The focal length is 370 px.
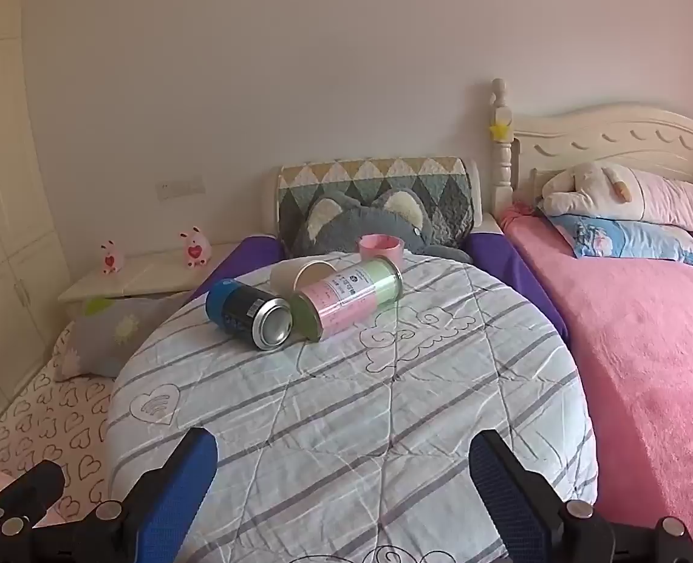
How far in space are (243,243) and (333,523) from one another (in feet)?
3.68

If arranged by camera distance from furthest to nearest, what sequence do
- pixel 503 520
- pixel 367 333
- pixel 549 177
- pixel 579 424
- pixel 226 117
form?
1. pixel 226 117
2. pixel 549 177
3. pixel 367 333
4. pixel 579 424
5. pixel 503 520

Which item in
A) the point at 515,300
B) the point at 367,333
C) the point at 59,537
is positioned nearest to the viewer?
the point at 59,537

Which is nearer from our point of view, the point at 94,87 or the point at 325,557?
the point at 325,557

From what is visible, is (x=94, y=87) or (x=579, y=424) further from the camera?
(x=94, y=87)

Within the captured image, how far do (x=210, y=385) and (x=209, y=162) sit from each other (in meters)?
1.33

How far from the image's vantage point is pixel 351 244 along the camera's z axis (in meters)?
1.13

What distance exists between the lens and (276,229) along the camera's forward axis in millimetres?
1304

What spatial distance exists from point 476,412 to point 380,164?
111.3 cm

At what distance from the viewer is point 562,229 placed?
3.524 feet

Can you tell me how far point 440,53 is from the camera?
116.7 centimetres

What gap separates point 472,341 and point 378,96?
1154mm

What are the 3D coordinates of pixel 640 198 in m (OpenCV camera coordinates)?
(1.021, -0.335, 0.996)

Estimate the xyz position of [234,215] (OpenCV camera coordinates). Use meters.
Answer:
(-0.477, -0.294, 1.556)

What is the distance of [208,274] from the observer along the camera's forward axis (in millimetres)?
1343

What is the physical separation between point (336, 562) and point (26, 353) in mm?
2103

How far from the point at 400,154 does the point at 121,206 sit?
1332 millimetres

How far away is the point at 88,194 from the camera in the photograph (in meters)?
1.59

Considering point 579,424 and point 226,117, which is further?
point 226,117

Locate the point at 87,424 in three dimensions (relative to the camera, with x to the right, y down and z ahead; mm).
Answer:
(-809, 414, 898)

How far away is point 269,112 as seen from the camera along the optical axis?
4.445 ft

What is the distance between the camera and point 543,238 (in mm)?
1099

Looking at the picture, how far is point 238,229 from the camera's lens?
1.58 metres
